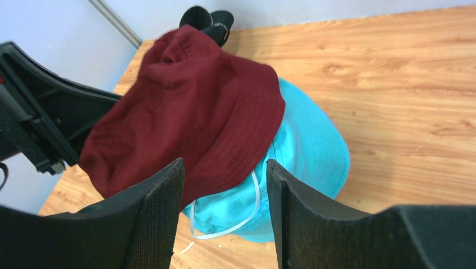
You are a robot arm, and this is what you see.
Depth-wise, along the approach, the blue hat lies in front of the fingers by 7.5 cm.
The left-right offset of the blue hat with respect to the end effector is 8.5 cm to the right.
